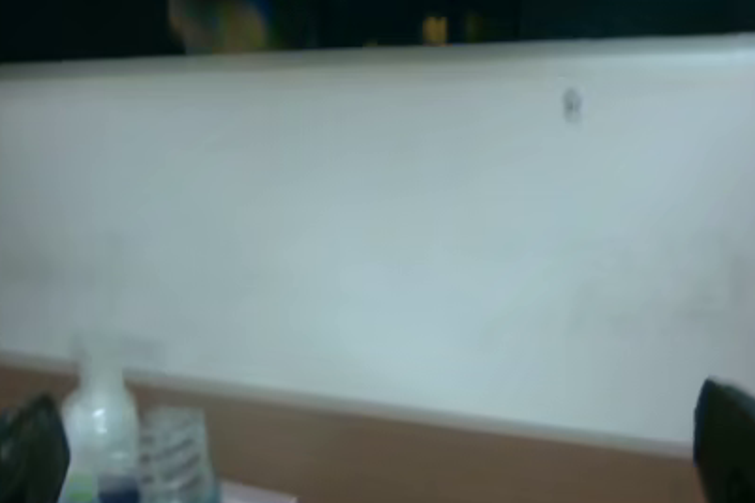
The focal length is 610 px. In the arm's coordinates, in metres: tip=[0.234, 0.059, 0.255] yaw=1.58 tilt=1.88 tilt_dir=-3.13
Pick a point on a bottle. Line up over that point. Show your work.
Bottle: pixel (102, 494)
Going straight down, the gripper lands: below the picture
Error right in the picture ≈ -0.149 m
Error up in the picture ≈ 0.233 m
Picture right, in the arm's axes = (cos(yaw), sin(yaw)) = (cos(1.58), sin(1.58)) = (-0.009, 1.000)
Picture up, in the arm's axes = (-sin(yaw), cos(yaw)) = (-1.000, -0.009)
Move = error right × picture right + error up × picture up = -0.149 × (-0.009, 1.000) + 0.233 × (-1.000, -0.009) = (-0.232, -0.151) m
Goal = tip + move = (0.234, 0.059) + (-0.232, -0.151) = (0.002, -0.092) m
Length of the move = √((-0.232)² + (-0.151)²) = 0.277 m
Lined up already (within 0.02 m)? 0.277 ≥ 0.02, so no
